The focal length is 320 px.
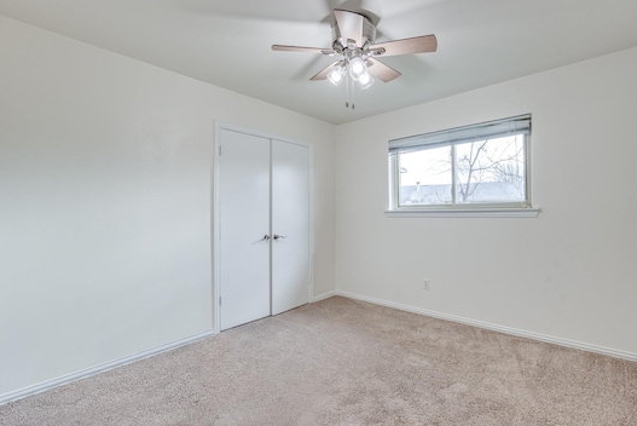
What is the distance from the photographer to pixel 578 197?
8.25 ft

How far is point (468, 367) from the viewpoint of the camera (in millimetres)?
2332

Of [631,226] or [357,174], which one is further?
[357,174]

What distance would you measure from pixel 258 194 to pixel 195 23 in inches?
69.8

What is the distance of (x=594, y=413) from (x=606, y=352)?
3.10ft

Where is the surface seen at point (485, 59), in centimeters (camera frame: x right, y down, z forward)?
(136, -124, 247)

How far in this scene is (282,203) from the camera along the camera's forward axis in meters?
3.78

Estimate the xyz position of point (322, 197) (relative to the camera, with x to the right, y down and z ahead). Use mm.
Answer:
(65, -208, 4263)

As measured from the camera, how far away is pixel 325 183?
4316 mm

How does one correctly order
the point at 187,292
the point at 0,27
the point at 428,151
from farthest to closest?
the point at 428,151, the point at 187,292, the point at 0,27

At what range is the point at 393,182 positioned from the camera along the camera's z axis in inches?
153

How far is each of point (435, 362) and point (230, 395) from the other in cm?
153

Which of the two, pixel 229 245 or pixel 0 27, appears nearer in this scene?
pixel 0 27

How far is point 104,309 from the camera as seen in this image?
2479 mm

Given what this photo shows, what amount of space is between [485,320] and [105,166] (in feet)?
11.9

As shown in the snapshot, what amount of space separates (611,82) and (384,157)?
2.15m

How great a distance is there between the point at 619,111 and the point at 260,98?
3.22 meters

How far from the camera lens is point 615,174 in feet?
7.67

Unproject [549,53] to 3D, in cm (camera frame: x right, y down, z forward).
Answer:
(182, -125, 236)

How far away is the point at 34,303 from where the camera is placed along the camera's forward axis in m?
2.19

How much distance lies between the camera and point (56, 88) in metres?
2.28

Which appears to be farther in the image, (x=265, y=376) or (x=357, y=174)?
(x=357, y=174)

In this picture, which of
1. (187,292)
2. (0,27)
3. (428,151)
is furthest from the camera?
(428,151)
